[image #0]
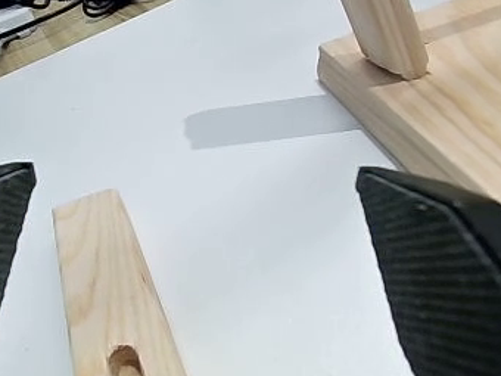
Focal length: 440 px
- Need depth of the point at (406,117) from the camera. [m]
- about 0.220 metres
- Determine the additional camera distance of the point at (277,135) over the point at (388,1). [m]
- about 0.057 metres
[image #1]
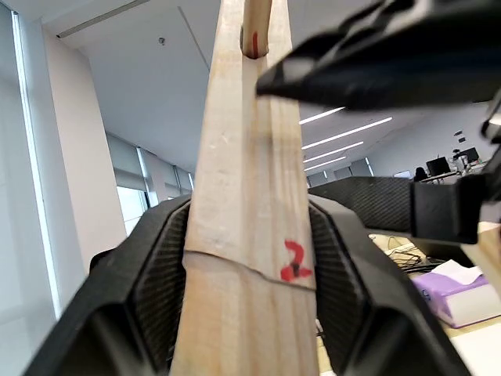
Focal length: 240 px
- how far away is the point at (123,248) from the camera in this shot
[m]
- about 0.061 metres
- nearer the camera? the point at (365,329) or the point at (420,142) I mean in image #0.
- the point at (365,329)
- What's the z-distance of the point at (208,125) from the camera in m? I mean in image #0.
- about 0.296 metres
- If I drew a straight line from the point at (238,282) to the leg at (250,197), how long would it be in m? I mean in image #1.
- about 0.025 metres
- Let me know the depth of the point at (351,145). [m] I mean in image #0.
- about 0.253 metres
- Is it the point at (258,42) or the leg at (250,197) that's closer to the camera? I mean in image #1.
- the leg at (250,197)
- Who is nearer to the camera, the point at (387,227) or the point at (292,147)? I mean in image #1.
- the point at (292,147)
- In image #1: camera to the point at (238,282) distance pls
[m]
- about 0.062 metres
